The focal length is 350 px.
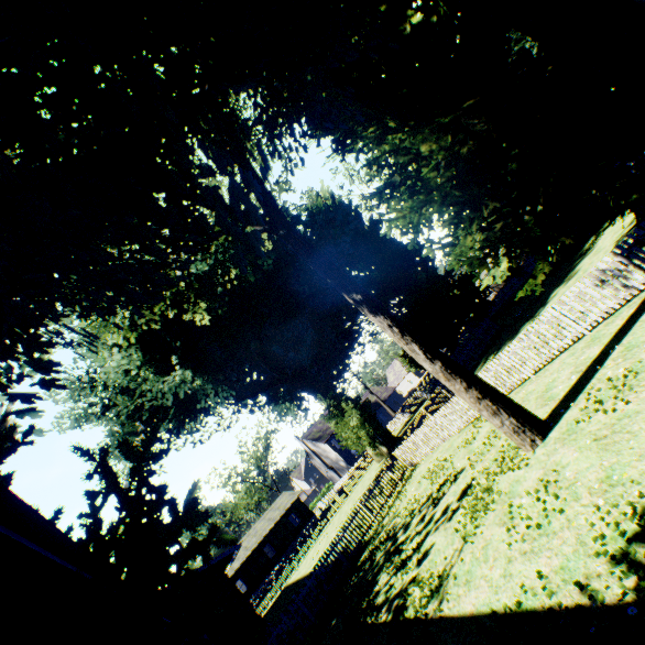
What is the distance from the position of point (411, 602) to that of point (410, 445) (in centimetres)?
1083

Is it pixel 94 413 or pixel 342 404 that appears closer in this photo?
pixel 342 404

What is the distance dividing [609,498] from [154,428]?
6.53 metres

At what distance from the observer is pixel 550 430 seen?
8.72 metres

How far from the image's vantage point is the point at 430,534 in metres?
10.7

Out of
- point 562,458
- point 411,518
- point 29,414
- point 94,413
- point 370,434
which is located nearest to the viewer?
point 29,414

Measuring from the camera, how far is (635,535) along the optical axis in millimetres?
4654

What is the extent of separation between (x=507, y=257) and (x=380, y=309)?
4538 millimetres

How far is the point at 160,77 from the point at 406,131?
29.6 feet

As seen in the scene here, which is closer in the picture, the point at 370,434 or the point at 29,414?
the point at 29,414

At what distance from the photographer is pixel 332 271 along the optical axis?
1050 cm

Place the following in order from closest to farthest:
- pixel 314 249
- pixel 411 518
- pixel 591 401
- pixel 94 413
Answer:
1. pixel 591 401
2. pixel 314 249
3. pixel 411 518
4. pixel 94 413

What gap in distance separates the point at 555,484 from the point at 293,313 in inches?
1160

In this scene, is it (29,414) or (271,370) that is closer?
(29,414)

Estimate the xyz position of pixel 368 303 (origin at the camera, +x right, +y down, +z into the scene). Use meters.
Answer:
(1.30, -0.57, 10.16)

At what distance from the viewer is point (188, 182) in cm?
533

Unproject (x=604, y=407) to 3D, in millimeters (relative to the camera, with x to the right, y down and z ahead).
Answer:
(5730, 1722, 7365)

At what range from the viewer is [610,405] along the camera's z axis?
7.25 meters

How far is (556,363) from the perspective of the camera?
1171 centimetres

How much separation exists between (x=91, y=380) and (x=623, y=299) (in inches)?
1729

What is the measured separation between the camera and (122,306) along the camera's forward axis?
17.3 ft

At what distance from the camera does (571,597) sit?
190 inches

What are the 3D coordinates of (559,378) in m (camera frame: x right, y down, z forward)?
(6.96, 1.62, 10.60)
